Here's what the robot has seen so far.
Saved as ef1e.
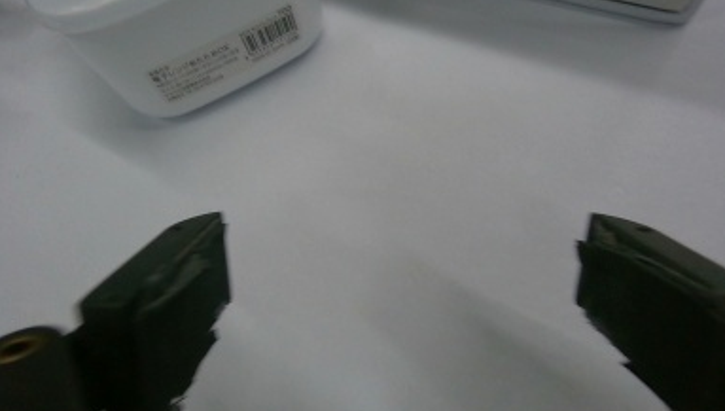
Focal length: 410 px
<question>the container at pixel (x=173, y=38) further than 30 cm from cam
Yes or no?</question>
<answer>No</answer>
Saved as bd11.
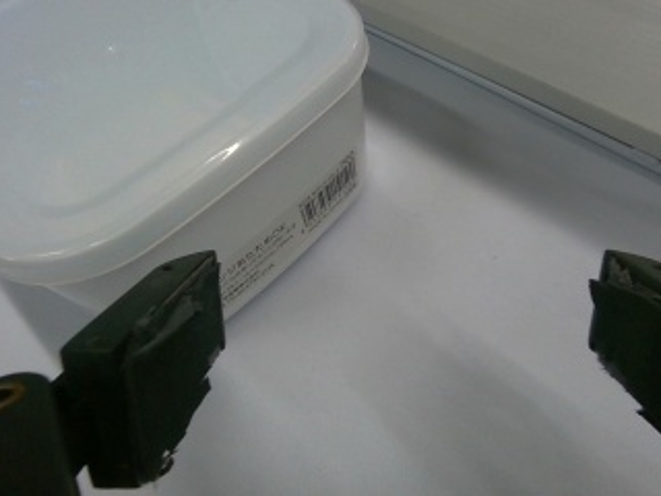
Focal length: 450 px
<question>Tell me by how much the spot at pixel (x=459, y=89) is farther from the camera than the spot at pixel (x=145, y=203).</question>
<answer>About 9.4 cm</answer>
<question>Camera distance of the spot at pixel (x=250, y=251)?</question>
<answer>About 13.8 cm</answer>
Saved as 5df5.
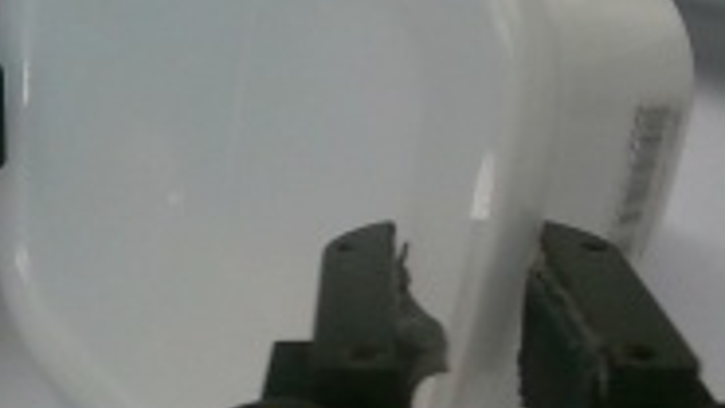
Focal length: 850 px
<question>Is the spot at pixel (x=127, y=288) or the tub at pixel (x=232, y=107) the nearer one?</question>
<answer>The tub at pixel (x=232, y=107)</answer>
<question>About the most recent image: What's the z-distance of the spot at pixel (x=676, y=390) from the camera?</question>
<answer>About 7.3 cm</answer>
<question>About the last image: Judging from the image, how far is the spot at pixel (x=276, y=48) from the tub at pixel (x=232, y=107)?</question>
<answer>About 1.5 cm</answer>
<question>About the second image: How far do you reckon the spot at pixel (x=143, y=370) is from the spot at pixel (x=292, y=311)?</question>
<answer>About 8.5 cm</answer>
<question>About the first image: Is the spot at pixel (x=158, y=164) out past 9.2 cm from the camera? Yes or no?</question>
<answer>Yes</answer>
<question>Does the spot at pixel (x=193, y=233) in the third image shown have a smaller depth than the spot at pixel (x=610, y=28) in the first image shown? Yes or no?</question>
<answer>Yes</answer>
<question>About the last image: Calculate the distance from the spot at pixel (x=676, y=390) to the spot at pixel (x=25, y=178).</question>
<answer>About 15.4 cm</answer>
